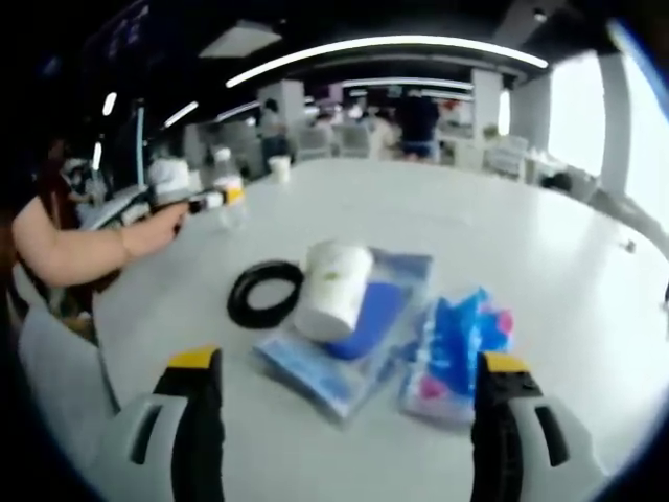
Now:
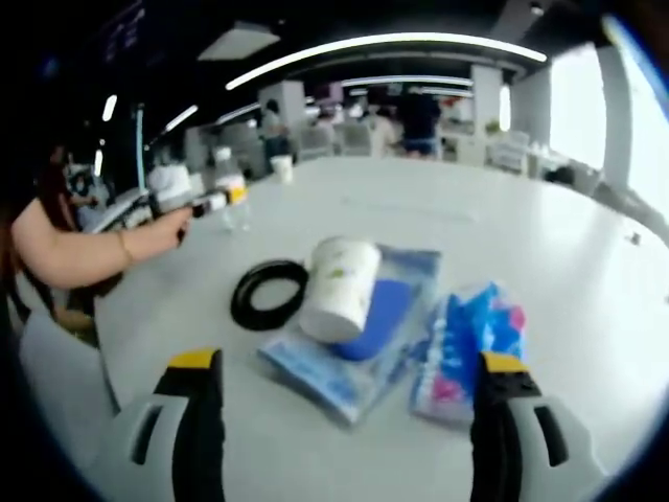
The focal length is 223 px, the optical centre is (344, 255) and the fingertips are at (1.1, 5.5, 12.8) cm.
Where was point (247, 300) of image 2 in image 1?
[243, 299]
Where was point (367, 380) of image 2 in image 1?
[358, 378]
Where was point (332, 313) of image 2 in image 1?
[326, 313]
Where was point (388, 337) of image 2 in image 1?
[378, 337]
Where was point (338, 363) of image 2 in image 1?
[331, 361]
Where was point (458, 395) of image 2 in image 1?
[445, 395]
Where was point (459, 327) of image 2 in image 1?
[447, 330]
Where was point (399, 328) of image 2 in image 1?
[390, 330]
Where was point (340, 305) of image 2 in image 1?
[333, 306]
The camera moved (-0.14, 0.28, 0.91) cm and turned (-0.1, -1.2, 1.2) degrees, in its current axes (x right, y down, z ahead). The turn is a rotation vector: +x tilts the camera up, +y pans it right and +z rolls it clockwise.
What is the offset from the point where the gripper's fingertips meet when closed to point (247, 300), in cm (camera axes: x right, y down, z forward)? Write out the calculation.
Same point in image 1: (243, 299)
Lens distortion: small
With the camera's turn undone = (243, 299) rotated by (0.1, 1.2, -1.2) degrees = (250, 300)
Parallax in x = 250 - 247 = 3 px, too small to triangulate
Depth: about 25.1 cm
Right of the camera: about -11.9 cm
Down from the camera: about 5.6 cm
Offset = (right, down, depth) - fingertips = (-11.9, 5.6, 25.1) - (1.1, 5.5, 12.8) = (-13.0, 0.1, 12.3) cm
Is that point where the fingertips would close? no
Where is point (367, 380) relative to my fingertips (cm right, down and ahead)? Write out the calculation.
Same point in image 1: (358, 378)
Lens distortion: too large to triangulate
Depth: about 16.1 cm
Right of the camera: about 1.9 cm
Down from the camera: about 10.2 cm
Offset = (right, down, depth) - fingertips = (1.9, 10.2, 16.1) - (1.1, 5.5, 12.8) = (0.8, 4.7, 3.3) cm
Is that point where the fingertips would close? no
